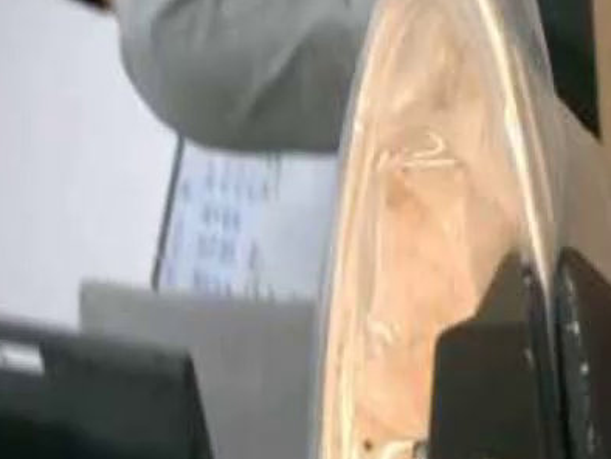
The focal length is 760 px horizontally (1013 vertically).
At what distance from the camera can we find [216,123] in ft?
4.275

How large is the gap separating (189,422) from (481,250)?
49.1 cm

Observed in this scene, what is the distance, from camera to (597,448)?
9.4cm

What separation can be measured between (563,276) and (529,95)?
0.033 metres

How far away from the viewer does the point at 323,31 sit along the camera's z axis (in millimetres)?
1227

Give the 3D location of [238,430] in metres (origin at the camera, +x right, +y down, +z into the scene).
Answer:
(-0.131, 0.322, 1.675)

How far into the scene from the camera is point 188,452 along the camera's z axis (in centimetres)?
64.8

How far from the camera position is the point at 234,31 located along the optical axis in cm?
123.6

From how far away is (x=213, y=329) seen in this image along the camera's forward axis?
5.318ft

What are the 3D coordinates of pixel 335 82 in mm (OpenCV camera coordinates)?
(56, -178, 1254)

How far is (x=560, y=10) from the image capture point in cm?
119.6

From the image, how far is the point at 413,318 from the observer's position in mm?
189

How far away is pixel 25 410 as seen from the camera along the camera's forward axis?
634 millimetres

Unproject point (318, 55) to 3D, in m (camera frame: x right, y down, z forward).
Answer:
(0.028, -0.208, 1.235)
